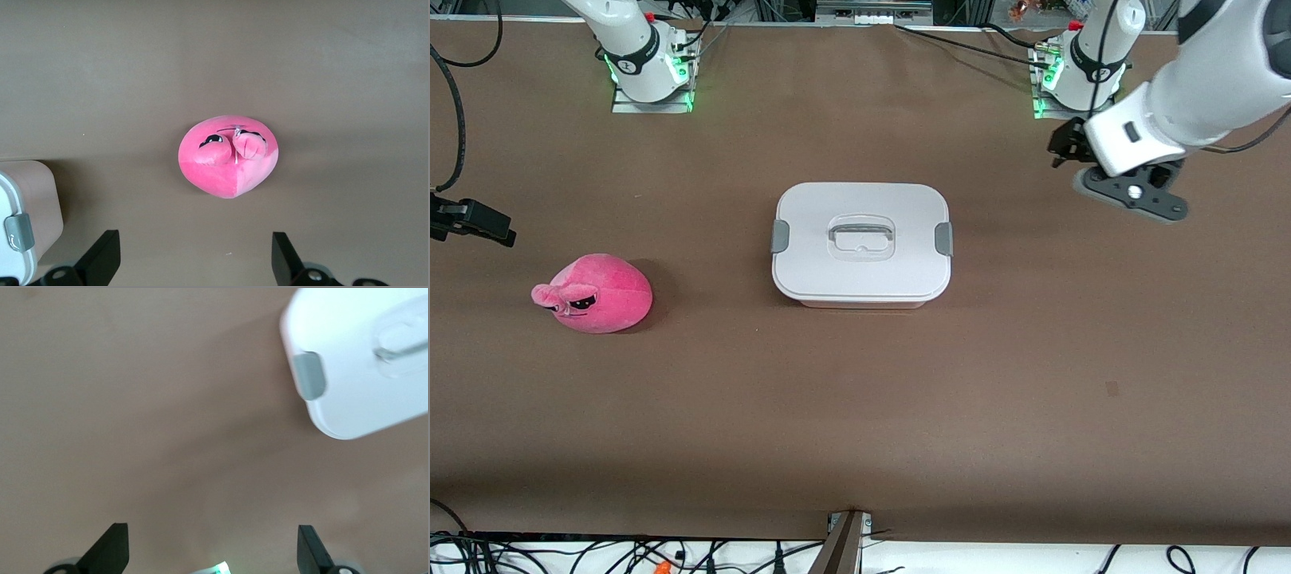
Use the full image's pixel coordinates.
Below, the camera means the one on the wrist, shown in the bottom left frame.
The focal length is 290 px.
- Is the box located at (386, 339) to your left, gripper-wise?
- no
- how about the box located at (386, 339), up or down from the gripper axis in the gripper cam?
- up
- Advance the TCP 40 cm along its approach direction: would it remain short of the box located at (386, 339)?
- no
